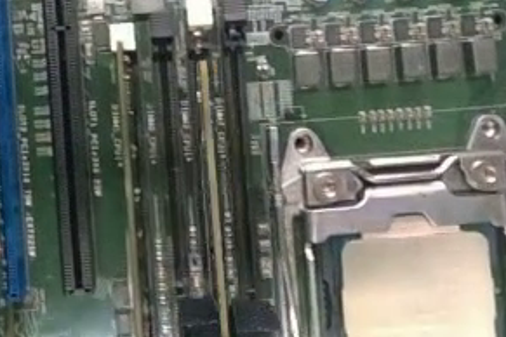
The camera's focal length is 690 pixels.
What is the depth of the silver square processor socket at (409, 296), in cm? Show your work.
True span ≈ 4.3 cm
Edge pixels: (342, 299), (494, 294)
Span in the image = sqrt((494 - 342)^2 + (299 - 294)^2) = 152 px
Distance = focal length * true span / span in the image = 690 * 4.3 / 152 = 19.5 cm
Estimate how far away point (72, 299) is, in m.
0.200
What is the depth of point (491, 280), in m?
0.196
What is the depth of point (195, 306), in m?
0.145
